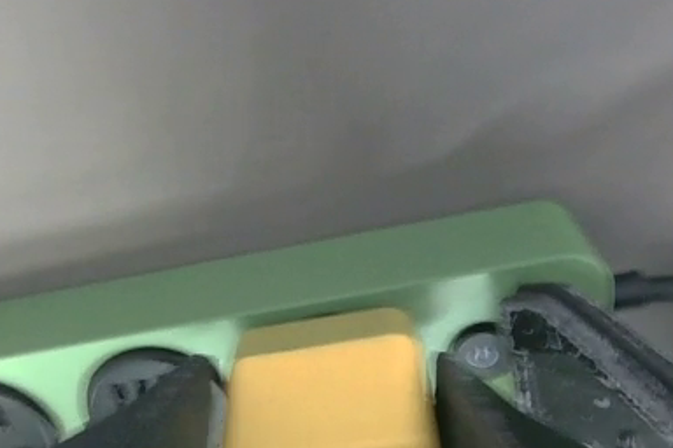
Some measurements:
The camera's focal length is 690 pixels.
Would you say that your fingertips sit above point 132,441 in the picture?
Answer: yes
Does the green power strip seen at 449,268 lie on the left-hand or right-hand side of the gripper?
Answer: right
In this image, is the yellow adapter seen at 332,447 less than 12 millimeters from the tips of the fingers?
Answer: no
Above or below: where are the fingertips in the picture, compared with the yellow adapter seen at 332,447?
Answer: above
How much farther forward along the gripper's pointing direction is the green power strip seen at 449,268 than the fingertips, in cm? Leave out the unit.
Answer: 2.3
